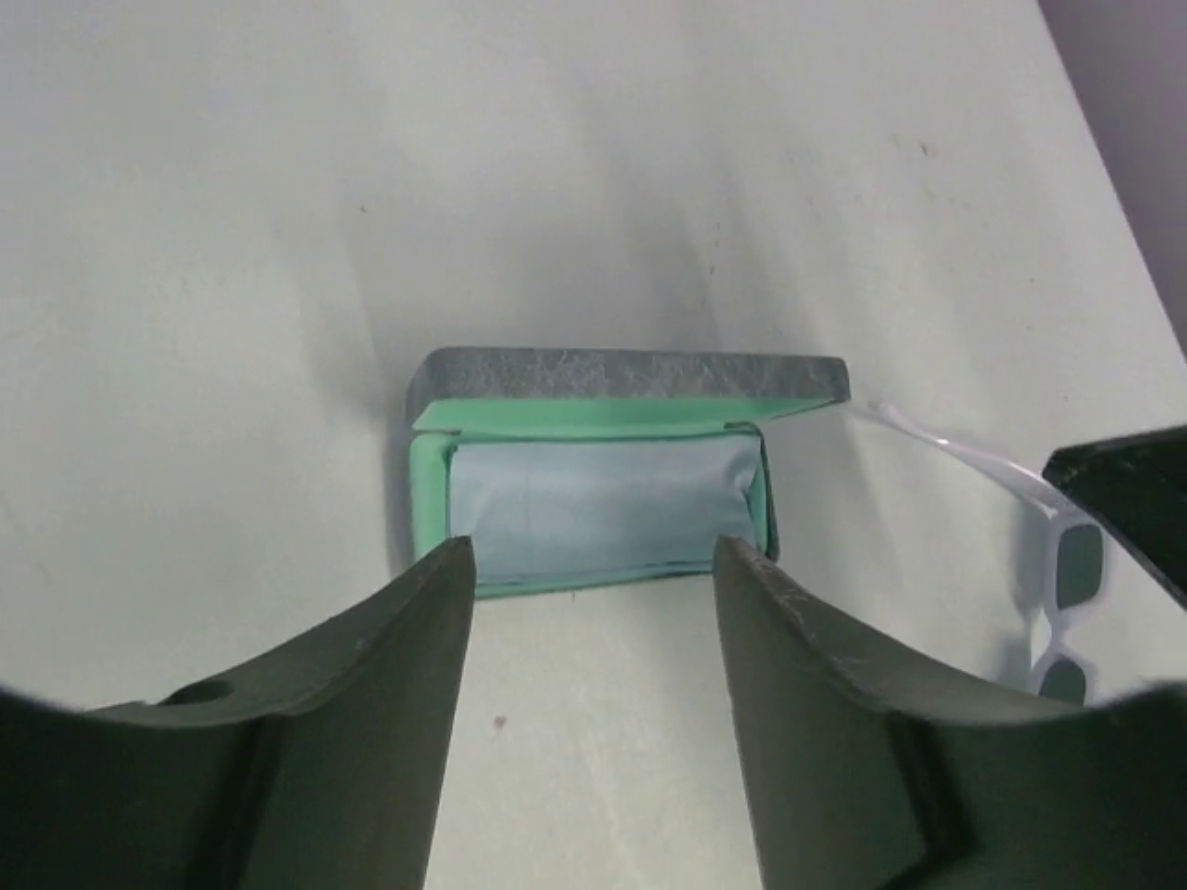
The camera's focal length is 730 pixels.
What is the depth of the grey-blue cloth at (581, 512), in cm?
33.0
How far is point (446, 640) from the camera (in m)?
0.125
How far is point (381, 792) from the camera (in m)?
0.090
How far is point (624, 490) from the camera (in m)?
0.319
